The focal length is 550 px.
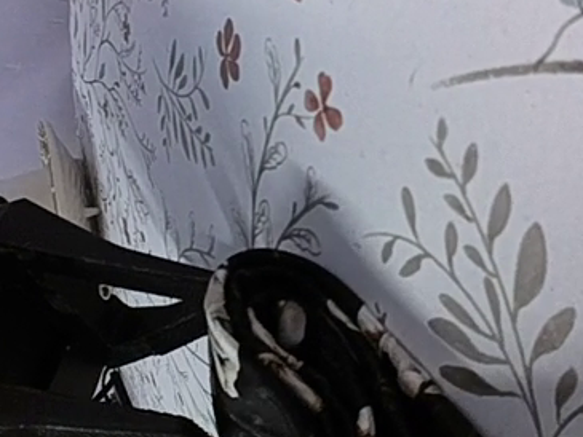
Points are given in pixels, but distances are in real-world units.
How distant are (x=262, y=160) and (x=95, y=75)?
261 mm

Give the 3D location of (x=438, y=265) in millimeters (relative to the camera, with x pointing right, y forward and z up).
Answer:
(21, 78, -7)

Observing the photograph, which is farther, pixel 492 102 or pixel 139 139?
pixel 139 139

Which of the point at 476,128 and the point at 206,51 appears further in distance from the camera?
the point at 206,51

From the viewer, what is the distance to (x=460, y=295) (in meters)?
0.075

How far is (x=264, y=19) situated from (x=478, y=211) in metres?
0.067

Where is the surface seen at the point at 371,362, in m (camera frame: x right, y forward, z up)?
(0.013, 0.089, -0.024)

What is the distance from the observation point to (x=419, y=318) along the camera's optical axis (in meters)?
0.084

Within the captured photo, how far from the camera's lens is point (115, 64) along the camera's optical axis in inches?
10.65

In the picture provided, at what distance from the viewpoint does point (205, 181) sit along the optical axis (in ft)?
0.540

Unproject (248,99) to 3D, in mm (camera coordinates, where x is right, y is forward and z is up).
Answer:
(-10, 126, 28)

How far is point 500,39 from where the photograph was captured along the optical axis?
5.9 cm

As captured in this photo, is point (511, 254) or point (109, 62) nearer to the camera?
point (511, 254)

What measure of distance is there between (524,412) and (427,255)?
0.027m

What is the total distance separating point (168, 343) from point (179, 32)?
3.83 inches

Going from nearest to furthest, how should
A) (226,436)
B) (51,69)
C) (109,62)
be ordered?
(226,436)
(109,62)
(51,69)

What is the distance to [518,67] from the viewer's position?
5.8 centimetres

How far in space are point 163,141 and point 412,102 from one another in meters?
0.144

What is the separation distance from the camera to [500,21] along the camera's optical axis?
5.8cm

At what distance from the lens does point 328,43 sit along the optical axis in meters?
0.092

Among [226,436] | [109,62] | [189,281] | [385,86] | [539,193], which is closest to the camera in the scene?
[539,193]

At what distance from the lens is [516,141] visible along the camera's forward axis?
6.1 centimetres
